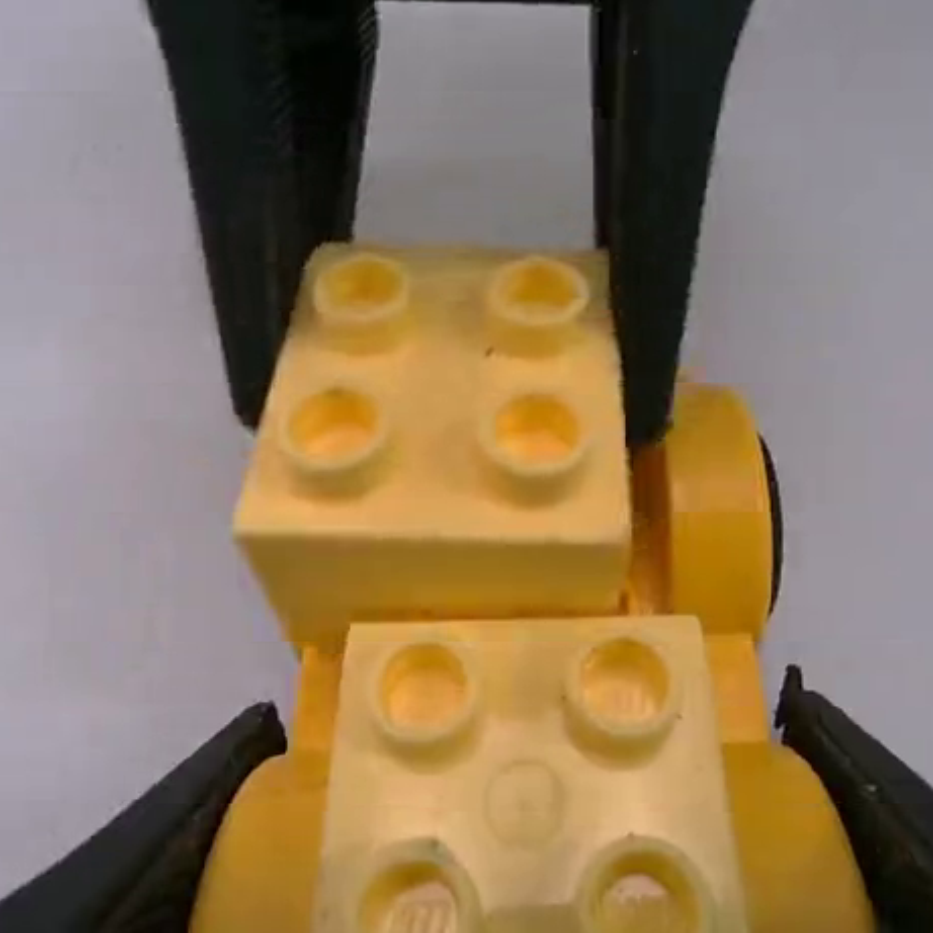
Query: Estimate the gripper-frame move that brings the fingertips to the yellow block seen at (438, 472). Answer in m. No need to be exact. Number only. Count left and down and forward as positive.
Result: +0.01, -0.04, -0.01
